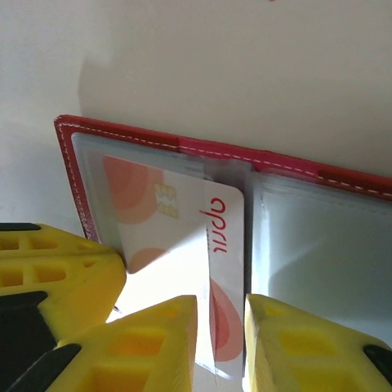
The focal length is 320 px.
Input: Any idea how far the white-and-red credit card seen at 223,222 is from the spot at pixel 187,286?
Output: Around 1.5 in.
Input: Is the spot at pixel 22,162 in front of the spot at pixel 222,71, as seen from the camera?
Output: No.
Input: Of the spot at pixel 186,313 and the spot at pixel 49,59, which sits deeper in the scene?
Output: My answer is the spot at pixel 49,59.
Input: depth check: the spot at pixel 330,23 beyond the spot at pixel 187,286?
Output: No.
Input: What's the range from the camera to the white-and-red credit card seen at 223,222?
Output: The camera is 3.8 in from the white-and-red credit card seen at 223,222.
